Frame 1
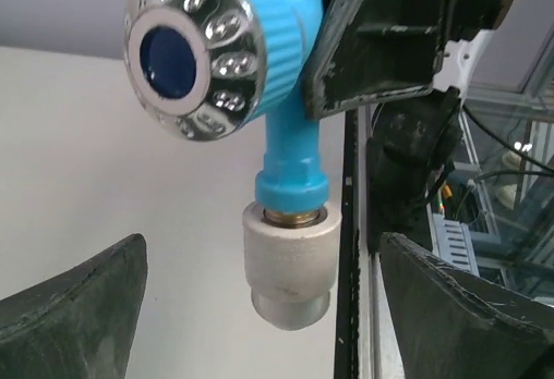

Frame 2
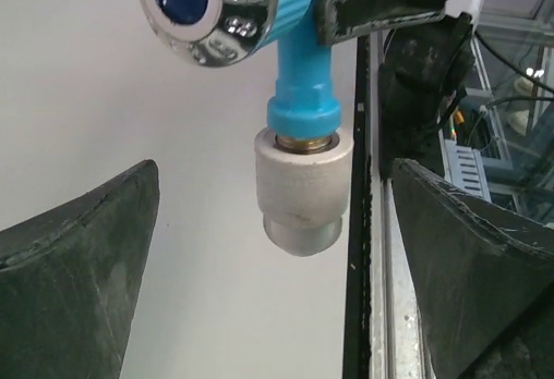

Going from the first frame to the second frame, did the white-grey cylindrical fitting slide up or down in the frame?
up
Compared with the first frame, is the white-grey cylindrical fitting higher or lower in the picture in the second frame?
higher
